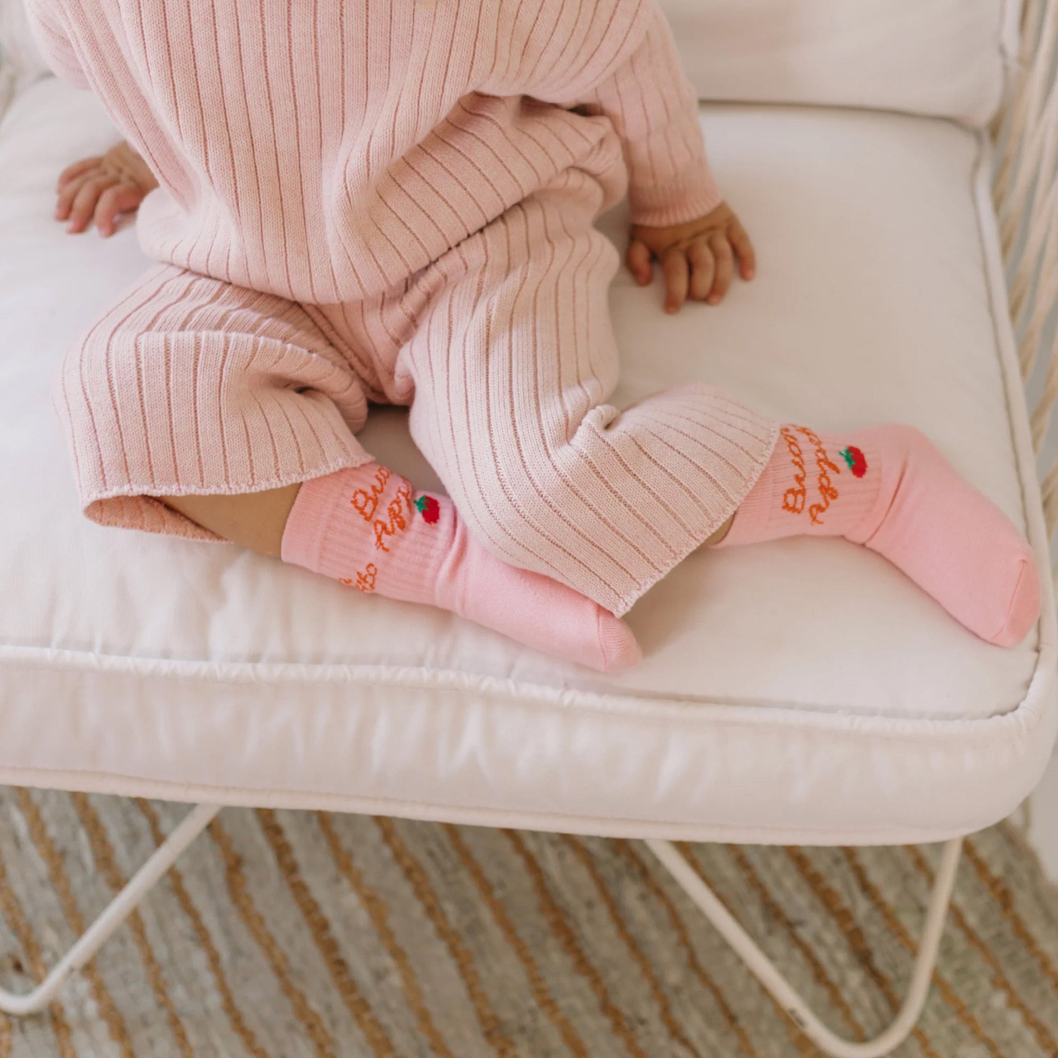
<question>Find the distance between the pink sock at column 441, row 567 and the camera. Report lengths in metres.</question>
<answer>0.682 m.</answer>
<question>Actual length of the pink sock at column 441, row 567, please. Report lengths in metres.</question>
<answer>0.157 m.</answer>
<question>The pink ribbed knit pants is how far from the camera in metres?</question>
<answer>0.692 m.</answer>
